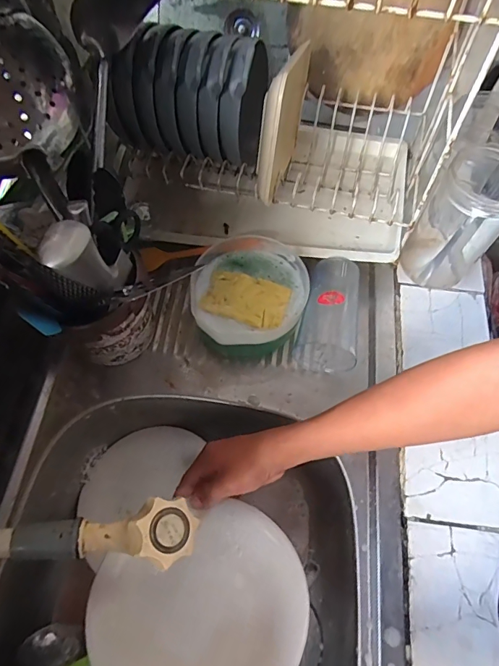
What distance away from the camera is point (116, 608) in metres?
0.369

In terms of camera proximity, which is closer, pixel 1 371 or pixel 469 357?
pixel 469 357

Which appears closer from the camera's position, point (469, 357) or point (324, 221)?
point (469, 357)

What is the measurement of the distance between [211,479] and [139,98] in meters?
0.434

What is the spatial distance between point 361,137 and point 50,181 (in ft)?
1.541

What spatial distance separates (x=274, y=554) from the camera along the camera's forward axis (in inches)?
17.02

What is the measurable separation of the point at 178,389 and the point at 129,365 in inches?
2.90

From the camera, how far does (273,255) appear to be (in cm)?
56.1

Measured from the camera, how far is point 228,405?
52.3cm

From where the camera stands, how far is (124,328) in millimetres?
475

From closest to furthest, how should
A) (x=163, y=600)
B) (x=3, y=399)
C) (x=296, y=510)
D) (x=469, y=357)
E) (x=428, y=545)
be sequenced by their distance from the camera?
(x=469, y=357) → (x=163, y=600) → (x=428, y=545) → (x=3, y=399) → (x=296, y=510)

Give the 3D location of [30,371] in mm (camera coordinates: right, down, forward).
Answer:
(-283, 49, 545)

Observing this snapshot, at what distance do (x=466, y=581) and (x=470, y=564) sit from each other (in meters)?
0.017

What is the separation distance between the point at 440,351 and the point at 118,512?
47.1 cm

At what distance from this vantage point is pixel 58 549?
0.341 metres

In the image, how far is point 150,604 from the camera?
378 mm

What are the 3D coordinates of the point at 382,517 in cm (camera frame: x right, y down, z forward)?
(14.5, 20.1, 45.9)

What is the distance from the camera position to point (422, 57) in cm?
59.6

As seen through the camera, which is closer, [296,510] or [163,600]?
[163,600]

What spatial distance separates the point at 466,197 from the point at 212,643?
0.493m

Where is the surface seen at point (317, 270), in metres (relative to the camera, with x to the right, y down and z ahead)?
(0.092, -0.084, 0.567)

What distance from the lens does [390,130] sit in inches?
25.79

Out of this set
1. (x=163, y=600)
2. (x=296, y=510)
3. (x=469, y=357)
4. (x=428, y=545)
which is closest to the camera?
(x=469, y=357)
